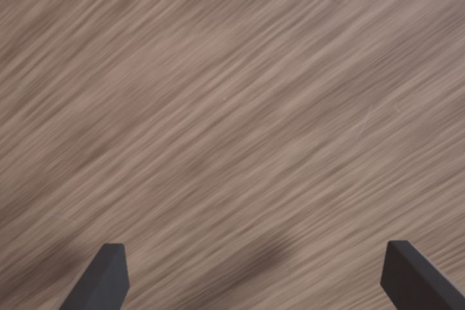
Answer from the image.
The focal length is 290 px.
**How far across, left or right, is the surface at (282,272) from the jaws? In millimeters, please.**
19 mm right

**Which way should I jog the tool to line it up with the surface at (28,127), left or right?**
left

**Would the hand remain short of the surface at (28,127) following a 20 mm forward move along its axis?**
yes

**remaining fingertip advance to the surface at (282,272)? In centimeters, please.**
around 4 cm

